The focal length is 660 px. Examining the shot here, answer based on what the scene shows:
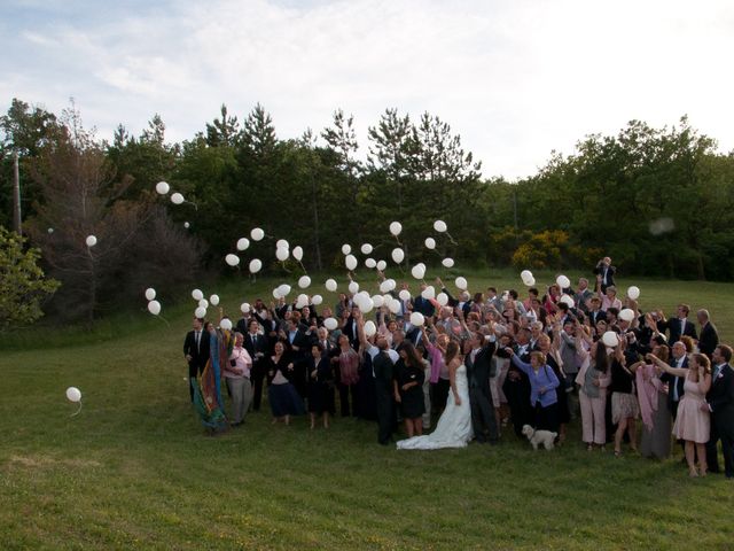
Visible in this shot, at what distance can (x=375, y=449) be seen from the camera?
35.9ft

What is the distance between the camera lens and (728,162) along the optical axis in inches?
1641

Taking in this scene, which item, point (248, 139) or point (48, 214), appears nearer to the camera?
point (48, 214)

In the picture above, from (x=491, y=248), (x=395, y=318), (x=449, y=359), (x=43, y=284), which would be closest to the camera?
(x=449, y=359)

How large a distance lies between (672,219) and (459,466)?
115 feet

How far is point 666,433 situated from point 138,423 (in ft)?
32.4

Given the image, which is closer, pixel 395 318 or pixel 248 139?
pixel 395 318

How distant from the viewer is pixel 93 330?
30594 mm

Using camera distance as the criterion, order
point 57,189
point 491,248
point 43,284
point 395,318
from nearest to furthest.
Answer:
point 395,318 → point 43,284 → point 57,189 → point 491,248

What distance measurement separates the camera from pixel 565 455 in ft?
32.9

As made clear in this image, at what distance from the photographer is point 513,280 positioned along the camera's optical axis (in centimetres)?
3378

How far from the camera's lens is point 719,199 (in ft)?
127

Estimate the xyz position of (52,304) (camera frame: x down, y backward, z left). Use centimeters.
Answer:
(152, -3431, 1639)

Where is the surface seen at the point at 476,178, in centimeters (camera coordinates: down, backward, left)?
(-552, -3753, -624)

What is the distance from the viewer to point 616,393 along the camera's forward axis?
33.2 ft

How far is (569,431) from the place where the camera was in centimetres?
1118

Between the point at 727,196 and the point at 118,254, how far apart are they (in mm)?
34308

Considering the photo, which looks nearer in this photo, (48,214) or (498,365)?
(498,365)

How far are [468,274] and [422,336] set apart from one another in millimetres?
24647

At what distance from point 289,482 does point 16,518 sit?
3.44m

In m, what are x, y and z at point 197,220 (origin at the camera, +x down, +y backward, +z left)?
(-3.37, -40.78, 10.47)

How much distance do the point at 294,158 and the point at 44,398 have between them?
27.7 meters

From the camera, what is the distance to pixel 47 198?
32.8m
